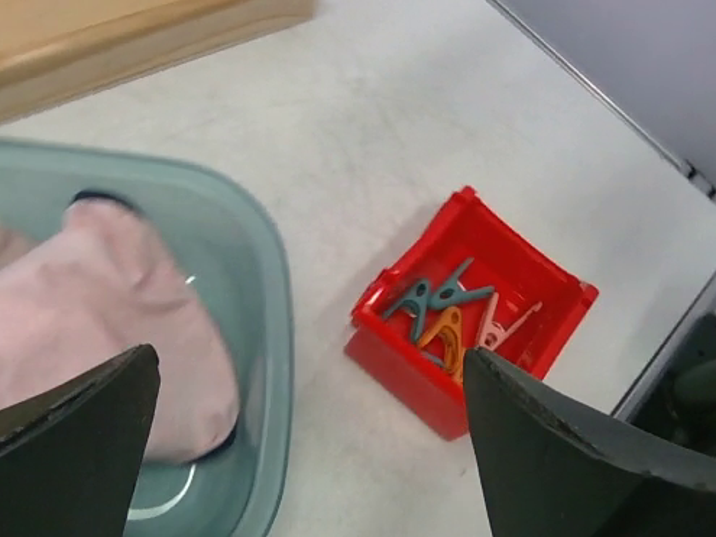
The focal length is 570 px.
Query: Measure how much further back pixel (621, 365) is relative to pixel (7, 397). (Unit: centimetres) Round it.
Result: Roughly 19 cm farther from the camera.
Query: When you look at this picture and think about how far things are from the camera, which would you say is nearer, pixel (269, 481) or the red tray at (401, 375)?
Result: Going with pixel (269, 481).
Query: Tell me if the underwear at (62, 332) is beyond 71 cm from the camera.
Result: no
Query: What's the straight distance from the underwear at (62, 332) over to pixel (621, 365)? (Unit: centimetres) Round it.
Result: I get 42 cm.
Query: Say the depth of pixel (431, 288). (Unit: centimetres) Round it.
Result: The camera is 45 cm from pixel (431, 288).
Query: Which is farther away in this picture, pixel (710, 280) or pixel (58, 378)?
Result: Farther: pixel (710, 280)
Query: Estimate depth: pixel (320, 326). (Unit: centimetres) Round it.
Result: Roughly 42 cm from the viewpoint.
